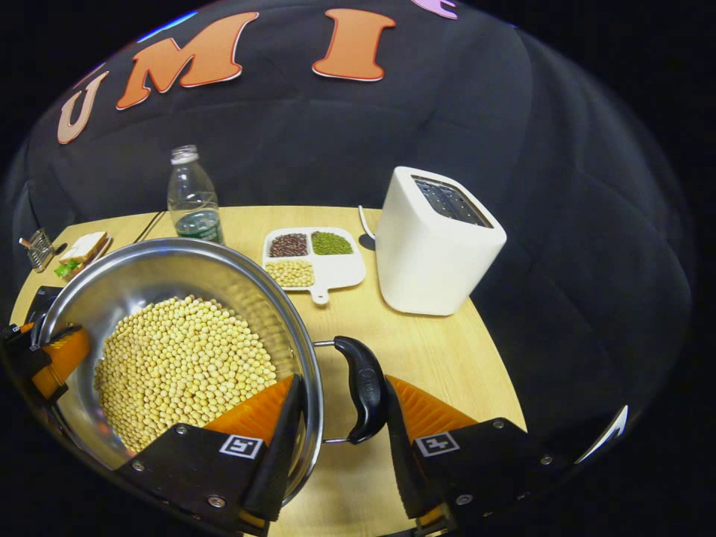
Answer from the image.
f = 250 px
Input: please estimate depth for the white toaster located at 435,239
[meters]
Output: 0.245m.
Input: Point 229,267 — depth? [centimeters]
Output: 16.5cm.
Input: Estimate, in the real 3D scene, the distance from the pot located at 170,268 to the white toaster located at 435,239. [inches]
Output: 10.5in.
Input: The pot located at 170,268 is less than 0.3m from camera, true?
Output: Yes.
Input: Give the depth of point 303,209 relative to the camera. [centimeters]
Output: 56.7cm.
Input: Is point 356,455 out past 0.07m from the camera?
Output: Yes.
